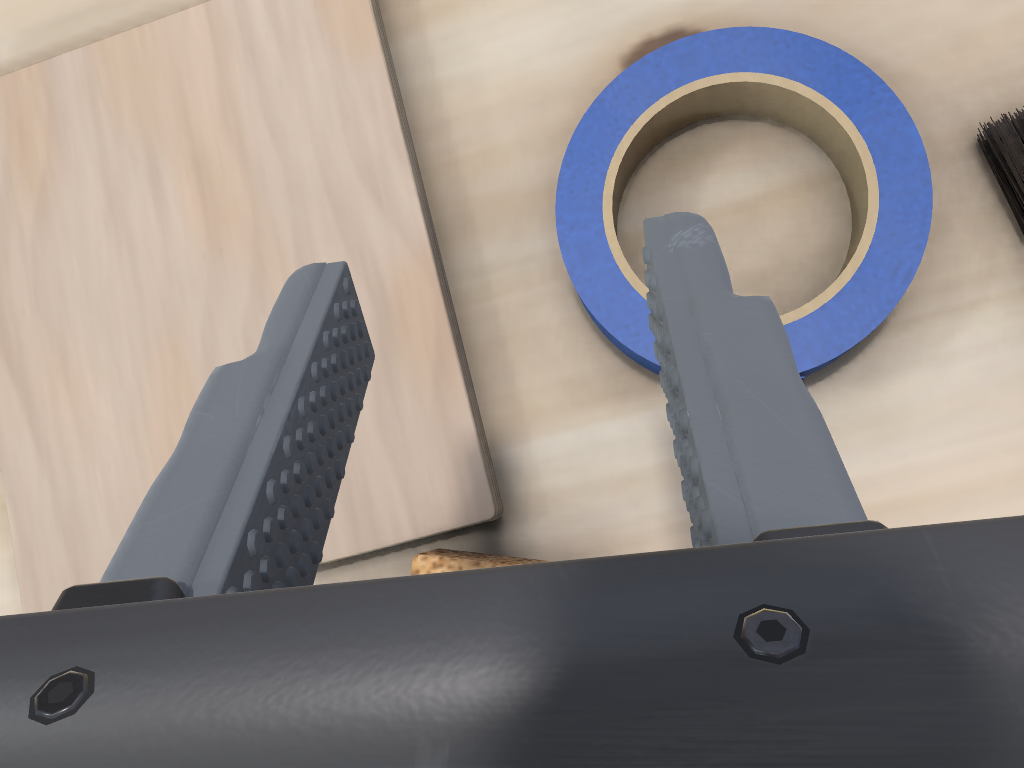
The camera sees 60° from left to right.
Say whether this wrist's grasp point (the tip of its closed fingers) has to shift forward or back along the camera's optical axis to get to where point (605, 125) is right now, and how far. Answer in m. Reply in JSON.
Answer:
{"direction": "forward", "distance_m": 0.130}

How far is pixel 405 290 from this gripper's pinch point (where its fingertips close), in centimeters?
15.1

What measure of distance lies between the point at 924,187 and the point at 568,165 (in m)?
0.11

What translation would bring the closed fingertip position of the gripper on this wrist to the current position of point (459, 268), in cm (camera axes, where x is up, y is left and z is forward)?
(2.4, 1.7, 15.9)

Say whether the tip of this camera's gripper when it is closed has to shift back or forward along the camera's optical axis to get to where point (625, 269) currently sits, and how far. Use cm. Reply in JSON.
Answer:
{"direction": "forward", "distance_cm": 12.3}

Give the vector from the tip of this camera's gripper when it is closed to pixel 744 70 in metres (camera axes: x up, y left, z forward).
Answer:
(0.081, -0.074, 0.124)

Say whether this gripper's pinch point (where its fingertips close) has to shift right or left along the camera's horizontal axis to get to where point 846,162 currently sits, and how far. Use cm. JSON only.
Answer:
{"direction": "right", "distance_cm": 10.7}

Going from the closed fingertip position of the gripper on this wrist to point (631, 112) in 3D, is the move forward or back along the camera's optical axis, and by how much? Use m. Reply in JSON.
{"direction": "forward", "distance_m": 0.129}

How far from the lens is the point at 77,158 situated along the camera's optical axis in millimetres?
326

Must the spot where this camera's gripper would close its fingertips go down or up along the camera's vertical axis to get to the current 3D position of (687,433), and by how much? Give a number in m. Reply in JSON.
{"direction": "down", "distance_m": 0.022}

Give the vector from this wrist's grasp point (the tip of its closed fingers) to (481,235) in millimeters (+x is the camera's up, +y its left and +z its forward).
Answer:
(36, 9, 159)

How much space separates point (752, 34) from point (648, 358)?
0.350 feet

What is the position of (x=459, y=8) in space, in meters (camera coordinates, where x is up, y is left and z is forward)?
(0.136, 0.019, 0.323)

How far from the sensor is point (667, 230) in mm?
138

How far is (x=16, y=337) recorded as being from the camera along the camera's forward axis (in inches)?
12.69

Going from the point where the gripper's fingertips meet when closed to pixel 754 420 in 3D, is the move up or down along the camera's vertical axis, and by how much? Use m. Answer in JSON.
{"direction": "down", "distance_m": 0.020}

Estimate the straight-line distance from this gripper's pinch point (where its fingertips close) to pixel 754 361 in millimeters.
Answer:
57

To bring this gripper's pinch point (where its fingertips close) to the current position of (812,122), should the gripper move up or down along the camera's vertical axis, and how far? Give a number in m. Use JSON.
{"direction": "up", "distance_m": 0.067}

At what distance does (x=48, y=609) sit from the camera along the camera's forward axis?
30.7 cm

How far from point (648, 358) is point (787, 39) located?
0.11 m
